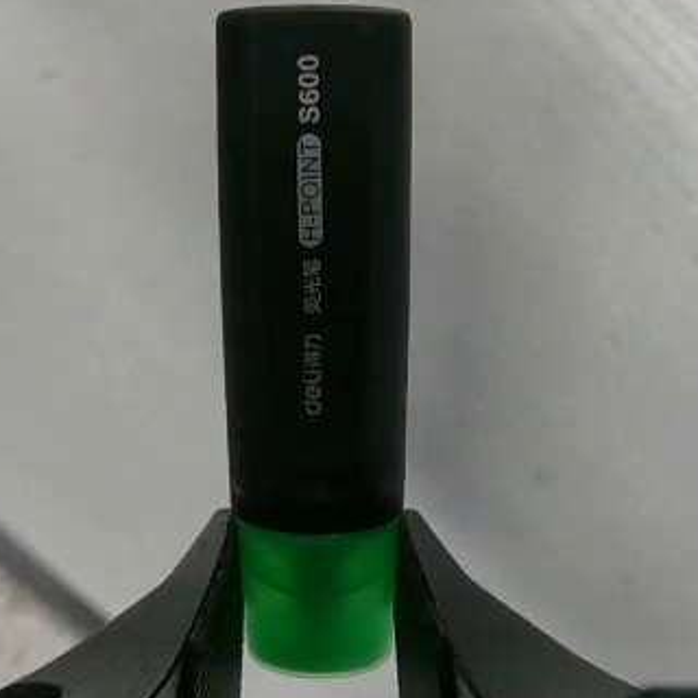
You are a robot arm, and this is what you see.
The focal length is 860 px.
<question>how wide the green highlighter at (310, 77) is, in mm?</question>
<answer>25 millimeters</answer>
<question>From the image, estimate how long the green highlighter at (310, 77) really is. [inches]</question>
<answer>3.7 inches</answer>
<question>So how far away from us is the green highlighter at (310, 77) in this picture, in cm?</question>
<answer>10.1 centimeters</answer>
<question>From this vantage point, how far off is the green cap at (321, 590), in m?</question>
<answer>0.126 meters</answer>
